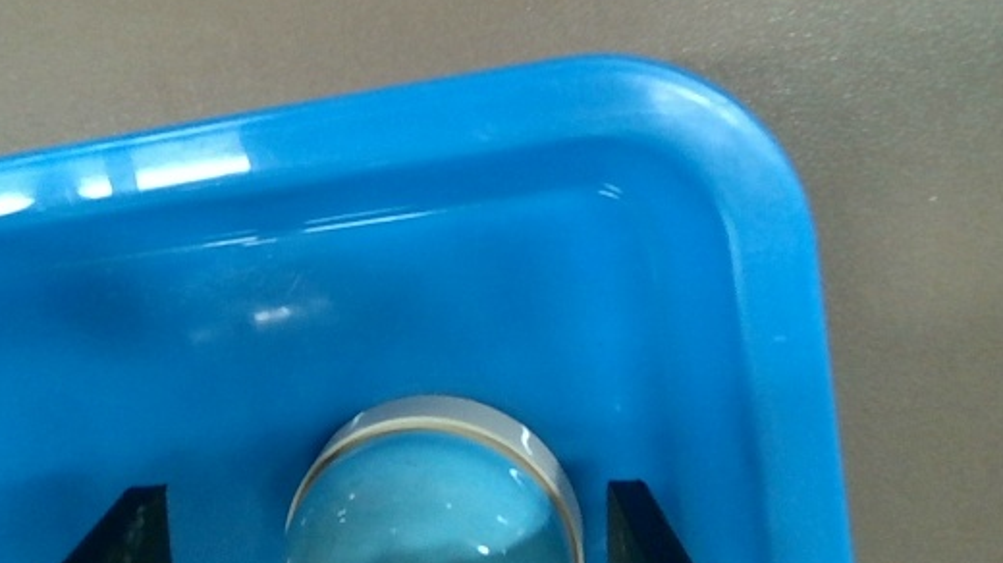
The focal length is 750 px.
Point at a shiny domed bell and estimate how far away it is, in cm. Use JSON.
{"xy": [427, 548], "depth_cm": 13.4}
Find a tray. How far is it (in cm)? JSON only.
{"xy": [741, 203], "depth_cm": 12.5}
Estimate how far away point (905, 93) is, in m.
0.149
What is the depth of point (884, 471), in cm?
15.6
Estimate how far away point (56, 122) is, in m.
0.175
